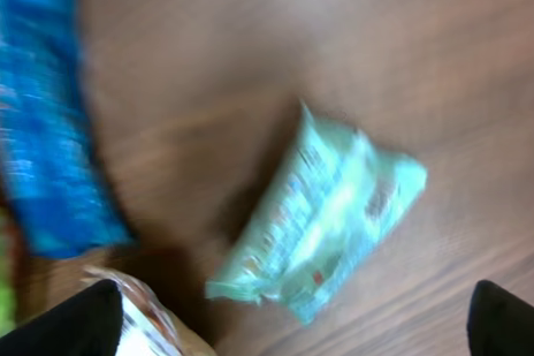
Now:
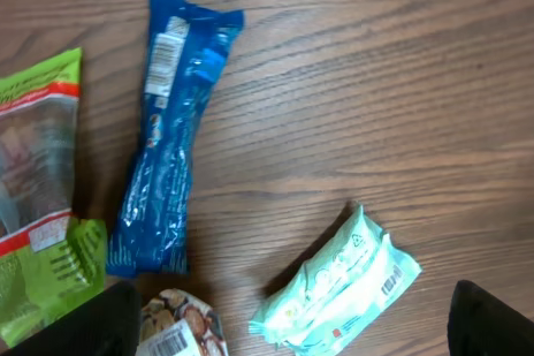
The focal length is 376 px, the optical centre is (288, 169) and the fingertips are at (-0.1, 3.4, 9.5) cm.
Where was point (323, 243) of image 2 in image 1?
[272, 171]
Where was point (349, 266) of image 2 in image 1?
[305, 191]
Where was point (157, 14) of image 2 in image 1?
out of view
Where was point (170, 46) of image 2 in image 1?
out of view
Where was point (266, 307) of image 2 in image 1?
[222, 261]
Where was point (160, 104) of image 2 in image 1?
out of view
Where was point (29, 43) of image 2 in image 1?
out of view
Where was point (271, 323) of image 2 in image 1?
[232, 279]
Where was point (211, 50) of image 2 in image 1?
out of view
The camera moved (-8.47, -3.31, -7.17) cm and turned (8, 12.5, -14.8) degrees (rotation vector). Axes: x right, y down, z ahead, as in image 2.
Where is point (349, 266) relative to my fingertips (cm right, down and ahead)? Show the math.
Same point in image 1: (305, 191)
Lens distortion: small
Corrected for the turn = (305, 191) rotated by (-8, -12.5, 14.8) degrees = (209, 238)
Shift in x = 209 - 349 = -140 px
Pixels from centre = 209 - 288 = -79 px
Depth = (focal length * move right - pixels from centre * move ahead) / shift = (376 * (-8.47) - (-79) * (-7.17)) / (-140) = (-3184.72 - 566.43) / (-140) = -3751.15 / (-140) = 26.8 cm
Right of the camera = (x - centre x) * depth / focal length = (349 - 288) * 26.8 / 376 = 4.3 cm
Down from the camera = (y - centre y) * depth / focal length = (266 - 169) * 26.8 / 376 = 6.9 cm
Offset = (right, down, depth) - fingertips = (4.3, 6.9, 26.8) - (-0.1, 3.4, 9.5) = (4.4, 3.5, 17.3) cm
Between the fingers? no
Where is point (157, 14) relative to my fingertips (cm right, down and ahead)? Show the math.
Same point in image 1: out of view, so can't triangulate
Estimated depth: about 22.7 cm
Right of the camera = (x - centre x) * depth / focal length = (157 - 288) * 22.7 / 376 = -7.9 cm
Down from the camera = (y - centre y) * depth / focal length = (14 - 169) * 22.7 / 376 = -9.4 cm
Offset = (right, down, depth) - fingertips = (-7.9, -9.4, 22.7) - (-0.1, 3.4, 9.5) = (-7.8, -12.8, 13.2) cm
Between the fingers? no
